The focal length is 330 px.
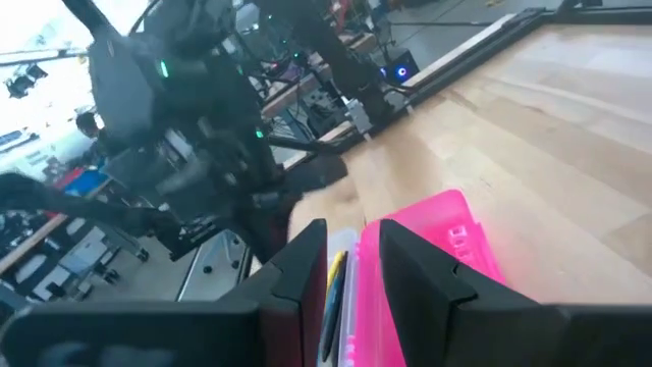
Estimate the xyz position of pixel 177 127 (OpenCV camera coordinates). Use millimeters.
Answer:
(-117, -43, 259)

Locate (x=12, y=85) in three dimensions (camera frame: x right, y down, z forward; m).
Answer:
(-3.518, -1.092, 3.641)

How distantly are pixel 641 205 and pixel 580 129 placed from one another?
139 mm

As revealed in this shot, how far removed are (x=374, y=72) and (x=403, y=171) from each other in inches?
9.84

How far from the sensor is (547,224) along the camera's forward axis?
0.31m

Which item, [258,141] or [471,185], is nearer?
[258,141]

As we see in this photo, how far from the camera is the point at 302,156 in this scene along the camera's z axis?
2.676ft

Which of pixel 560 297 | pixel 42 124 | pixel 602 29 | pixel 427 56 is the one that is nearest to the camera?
pixel 560 297

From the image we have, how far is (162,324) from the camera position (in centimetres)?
3.3

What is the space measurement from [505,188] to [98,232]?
14.277 feet

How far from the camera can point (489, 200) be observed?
37.9 centimetres

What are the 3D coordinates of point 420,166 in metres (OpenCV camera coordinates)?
(0.151, -0.024, 0.518)

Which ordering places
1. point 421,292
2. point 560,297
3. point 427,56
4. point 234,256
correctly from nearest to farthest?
point 421,292
point 560,297
point 234,256
point 427,56

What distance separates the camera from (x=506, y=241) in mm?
325

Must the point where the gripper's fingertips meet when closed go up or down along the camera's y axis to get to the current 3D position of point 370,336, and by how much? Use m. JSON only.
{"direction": "down", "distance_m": 0.137}

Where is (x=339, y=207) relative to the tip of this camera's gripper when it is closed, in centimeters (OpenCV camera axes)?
(1.5, 2.5, 46.1)

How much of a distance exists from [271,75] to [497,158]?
2.08 metres

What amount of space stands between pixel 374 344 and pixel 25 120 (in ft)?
16.62

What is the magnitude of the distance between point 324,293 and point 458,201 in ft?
1.06

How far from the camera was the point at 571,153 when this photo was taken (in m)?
0.36

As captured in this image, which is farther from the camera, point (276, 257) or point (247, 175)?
point (247, 175)

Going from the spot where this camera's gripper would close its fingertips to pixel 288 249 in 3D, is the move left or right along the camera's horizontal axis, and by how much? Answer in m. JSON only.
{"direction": "left", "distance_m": 0.019}

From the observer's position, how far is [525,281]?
0.28 m

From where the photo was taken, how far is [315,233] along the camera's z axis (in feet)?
0.30

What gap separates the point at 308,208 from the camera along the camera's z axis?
637 mm

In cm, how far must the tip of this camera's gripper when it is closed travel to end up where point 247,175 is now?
19.8

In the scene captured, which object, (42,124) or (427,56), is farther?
(42,124)
